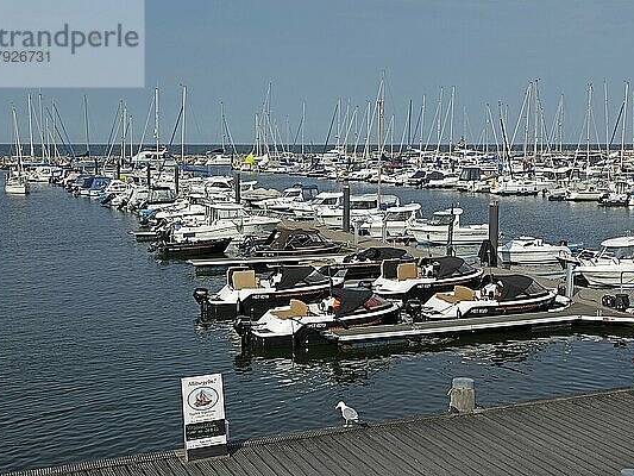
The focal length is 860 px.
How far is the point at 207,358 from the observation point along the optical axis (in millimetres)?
25255

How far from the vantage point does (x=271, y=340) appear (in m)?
25.3

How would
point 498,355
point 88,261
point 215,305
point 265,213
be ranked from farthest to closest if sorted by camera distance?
point 265,213 > point 88,261 > point 215,305 > point 498,355

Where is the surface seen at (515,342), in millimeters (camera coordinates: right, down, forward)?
(6169, 3233, 26665)

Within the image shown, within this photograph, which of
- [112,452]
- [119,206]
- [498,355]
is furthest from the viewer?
[119,206]

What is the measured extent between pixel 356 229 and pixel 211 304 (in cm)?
1705

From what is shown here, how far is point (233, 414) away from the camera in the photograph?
65.8 ft

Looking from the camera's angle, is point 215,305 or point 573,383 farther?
point 215,305

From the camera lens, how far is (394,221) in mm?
53846

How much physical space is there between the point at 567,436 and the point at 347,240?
3369 cm

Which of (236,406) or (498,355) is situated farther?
(498,355)

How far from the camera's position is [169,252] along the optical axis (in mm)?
46300

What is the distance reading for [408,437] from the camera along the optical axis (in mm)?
14662

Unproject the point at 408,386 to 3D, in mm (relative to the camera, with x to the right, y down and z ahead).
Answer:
(2372, 3835, 22251)

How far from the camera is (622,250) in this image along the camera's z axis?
36.9 m

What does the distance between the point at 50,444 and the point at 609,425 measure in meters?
11.3

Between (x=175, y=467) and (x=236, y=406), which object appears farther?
(x=236, y=406)

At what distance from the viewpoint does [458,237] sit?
4933 centimetres

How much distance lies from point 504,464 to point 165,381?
1150 centimetres

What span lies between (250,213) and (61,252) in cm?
1355

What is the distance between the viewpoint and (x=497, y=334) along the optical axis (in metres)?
27.2

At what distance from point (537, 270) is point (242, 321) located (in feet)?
61.9

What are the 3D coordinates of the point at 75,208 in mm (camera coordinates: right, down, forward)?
(-22377, -2700, 79829)
